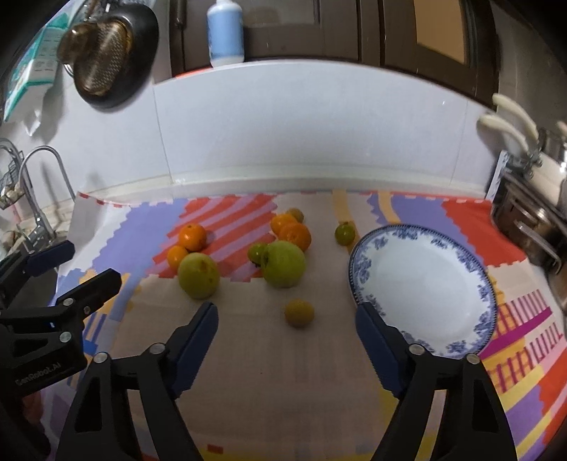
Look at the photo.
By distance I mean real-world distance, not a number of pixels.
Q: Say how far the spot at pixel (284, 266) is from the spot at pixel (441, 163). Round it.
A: 39 cm.
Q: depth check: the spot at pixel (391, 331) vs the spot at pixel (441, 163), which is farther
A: The spot at pixel (441, 163).
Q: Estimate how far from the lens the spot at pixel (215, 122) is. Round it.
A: 31 cm.
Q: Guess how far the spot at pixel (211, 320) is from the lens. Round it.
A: 10 cm.
